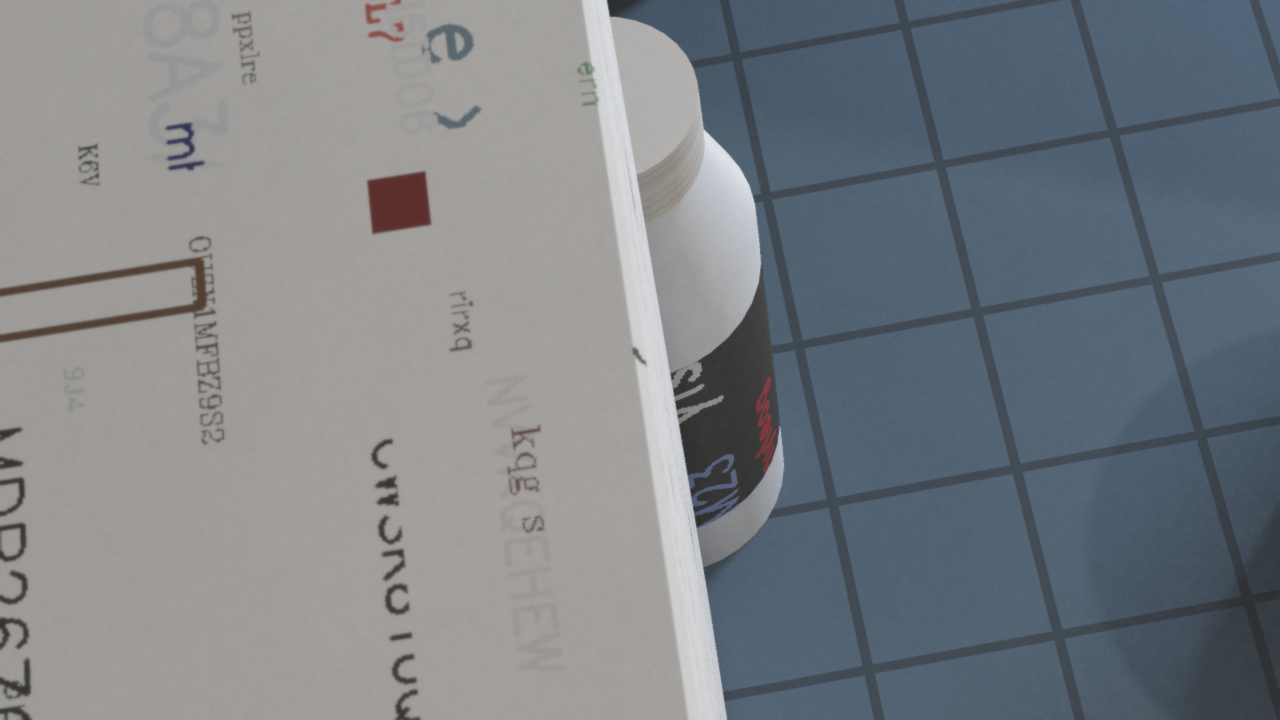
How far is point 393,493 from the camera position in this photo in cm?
23.5

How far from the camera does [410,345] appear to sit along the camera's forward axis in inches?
9.51

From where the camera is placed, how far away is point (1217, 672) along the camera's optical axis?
20.94 inches

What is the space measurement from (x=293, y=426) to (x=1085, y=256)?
0.35 meters

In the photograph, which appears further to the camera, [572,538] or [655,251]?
[655,251]

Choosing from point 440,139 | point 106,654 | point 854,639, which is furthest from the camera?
point 854,639

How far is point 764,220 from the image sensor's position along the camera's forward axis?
58.6 centimetres

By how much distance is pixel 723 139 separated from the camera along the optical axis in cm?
59.6

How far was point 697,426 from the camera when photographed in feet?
1.67

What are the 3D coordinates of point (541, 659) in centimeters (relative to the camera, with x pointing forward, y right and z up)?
(22.7, -0.7, -2.2)

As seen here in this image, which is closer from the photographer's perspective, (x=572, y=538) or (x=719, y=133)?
(x=572, y=538)

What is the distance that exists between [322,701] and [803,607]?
12.70 inches

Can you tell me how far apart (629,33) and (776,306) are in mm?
117

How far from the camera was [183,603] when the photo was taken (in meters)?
0.23

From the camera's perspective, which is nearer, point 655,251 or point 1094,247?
point 655,251

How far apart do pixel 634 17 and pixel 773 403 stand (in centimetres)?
11.1

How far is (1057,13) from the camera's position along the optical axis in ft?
1.98

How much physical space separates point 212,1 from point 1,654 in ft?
0.20

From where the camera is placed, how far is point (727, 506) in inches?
21.14

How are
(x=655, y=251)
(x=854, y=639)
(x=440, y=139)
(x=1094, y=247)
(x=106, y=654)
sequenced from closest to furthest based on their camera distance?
(x=106, y=654), (x=440, y=139), (x=655, y=251), (x=854, y=639), (x=1094, y=247)

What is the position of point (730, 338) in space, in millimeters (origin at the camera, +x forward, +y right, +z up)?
(496, 14, 3)

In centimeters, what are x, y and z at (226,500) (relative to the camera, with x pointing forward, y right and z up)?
(23.6, -3.1, -1.1)

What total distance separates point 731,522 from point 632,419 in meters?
0.31
